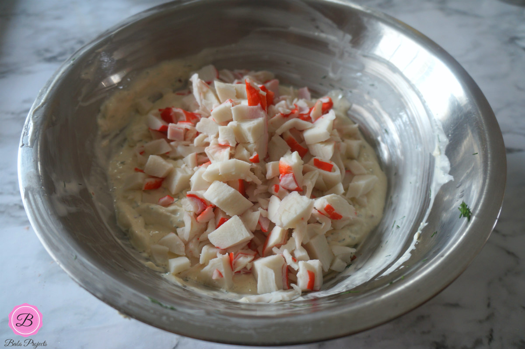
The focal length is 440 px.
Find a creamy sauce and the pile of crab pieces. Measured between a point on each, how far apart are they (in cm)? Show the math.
Creamy sauce: pixel (170, 216), depth ≈ 23.9 cm
Pile of crab pieces: pixel (253, 181), depth ≈ 24.2 cm
Gap in the image plane ≈ 4.9 cm
Depth gap = 24.2 − 23.9 = 0.3 cm
Total distance = √(gap in the image plane² + depth gap²) = √(4.9² + 0.3²) = 4.9 cm
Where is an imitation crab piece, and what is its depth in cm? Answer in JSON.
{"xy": [226, 199], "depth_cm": 22.6}
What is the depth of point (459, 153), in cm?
22.7
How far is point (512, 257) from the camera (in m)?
0.24
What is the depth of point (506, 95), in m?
0.31
